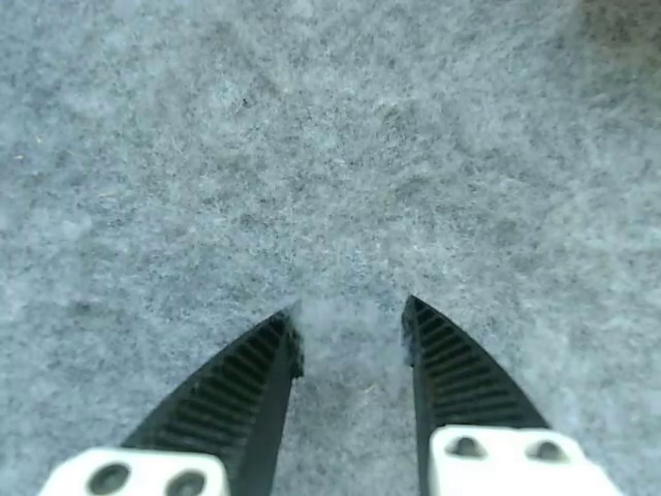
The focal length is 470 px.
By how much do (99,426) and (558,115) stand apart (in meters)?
0.156

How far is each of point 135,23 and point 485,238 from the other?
11.9 centimetres

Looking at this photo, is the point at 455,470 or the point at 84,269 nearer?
the point at 455,470

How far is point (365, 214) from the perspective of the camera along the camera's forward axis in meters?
0.132

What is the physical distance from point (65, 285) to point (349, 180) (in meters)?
0.088

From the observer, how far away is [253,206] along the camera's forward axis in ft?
0.439

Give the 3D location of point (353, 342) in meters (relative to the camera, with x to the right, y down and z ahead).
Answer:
(0.007, 0.027, 0.131)

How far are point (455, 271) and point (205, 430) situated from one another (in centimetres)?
7.8

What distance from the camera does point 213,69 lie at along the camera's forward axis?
136mm

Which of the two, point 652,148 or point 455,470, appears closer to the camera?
point 455,470

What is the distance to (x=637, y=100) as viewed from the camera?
0.424 feet

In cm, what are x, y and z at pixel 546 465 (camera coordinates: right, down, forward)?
(3.3, 3.3, 7.1)

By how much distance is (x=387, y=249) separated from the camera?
13.1 cm

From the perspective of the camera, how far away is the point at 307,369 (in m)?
0.131

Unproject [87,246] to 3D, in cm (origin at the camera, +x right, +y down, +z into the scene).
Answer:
(-7.0, 0.0, 13.6)

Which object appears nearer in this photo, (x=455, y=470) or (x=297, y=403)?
(x=455, y=470)

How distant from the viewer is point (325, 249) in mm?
132

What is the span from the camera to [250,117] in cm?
13.5

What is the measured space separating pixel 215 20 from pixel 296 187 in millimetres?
54

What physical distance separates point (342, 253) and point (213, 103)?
57 mm

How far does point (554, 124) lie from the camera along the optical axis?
13.0cm
